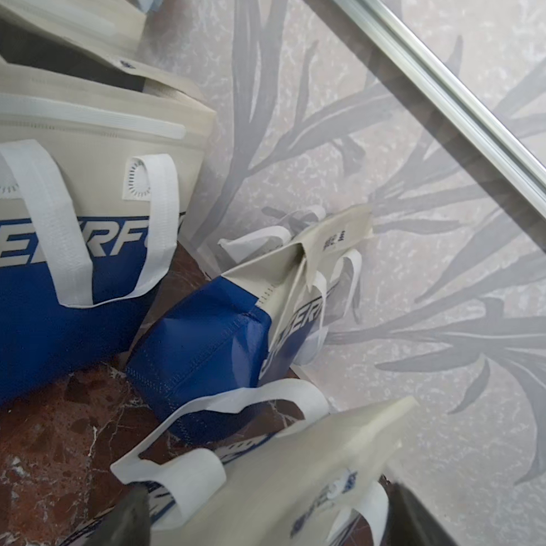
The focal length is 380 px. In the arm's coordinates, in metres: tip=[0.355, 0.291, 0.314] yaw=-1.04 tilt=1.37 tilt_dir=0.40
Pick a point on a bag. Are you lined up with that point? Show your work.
Bag: pixel (229, 339)
Spot straight below the gripper: below the image
Offset right in the image ≈ 0.055 m
Offset up in the image ≈ 0.201 m
Image right, in the arm's axes = (cos(yaw), sin(yaw)) = (cos(-1.04), sin(-1.04)) = (0.506, -0.862)
Image up, in the arm's axes = (-sin(yaw), cos(yaw)) = (0.862, 0.506)
Move = offset right × image right + offset up × image up = 0.055 × (0.506, -0.862) + 0.201 × (0.862, 0.506) = (0.201, 0.054) m
Target = tip + move = (0.355, 0.291) + (0.201, 0.054) = (0.556, 0.345) m
Length of the move = √(0.201² + 0.054²) = 0.208 m
Lined up (within 0.02 m)? 0.208 ≥ 0.02, so no
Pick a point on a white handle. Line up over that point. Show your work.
White handle: pixel (28, 161)
Spot straight below the gripper: below the image
Offset right in the image ≈ -0.122 m
Offset up in the image ≈ 0.161 m
Image right, in the arm's axes = (cos(yaw), sin(yaw)) = (cos(-1.04), sin(-1.04)) = (0.506, -0.862)
Image up, in the arm's axes = (-sin(yaw), cos(yaw)) = (0.862, 0.506)
Move = offset right × image right + offset up × image up = -0.122 × (0.506, -0.862) + 0.161 × (0.862, 0.506) = (0.077, 0.187) m
Target = tip + move = (0.355, 0.291) + (0.077, 0.187) = (0.432, 0.478) m
Length of the move = √(0.077² + 0.187²) = 0.202 m
Lined up before the move (within 0.02 m)? 0.202 ≥ 0.02, so no
